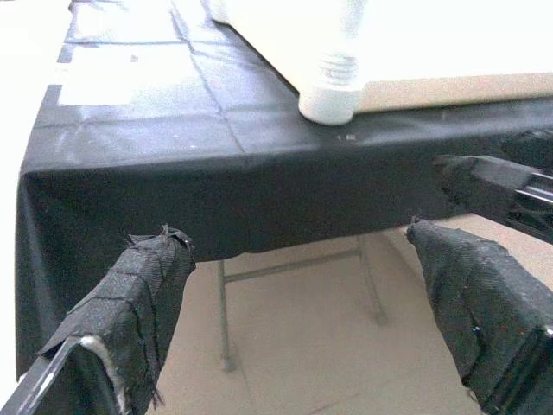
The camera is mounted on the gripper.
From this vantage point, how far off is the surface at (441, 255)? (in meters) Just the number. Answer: 0.088
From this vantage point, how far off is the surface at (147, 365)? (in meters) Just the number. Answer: 0.073
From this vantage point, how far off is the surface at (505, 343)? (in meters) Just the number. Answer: 0.064
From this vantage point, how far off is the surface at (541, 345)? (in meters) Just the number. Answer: 0.060
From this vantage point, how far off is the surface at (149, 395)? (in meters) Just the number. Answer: 0.076
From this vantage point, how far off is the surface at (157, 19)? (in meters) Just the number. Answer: 0.535
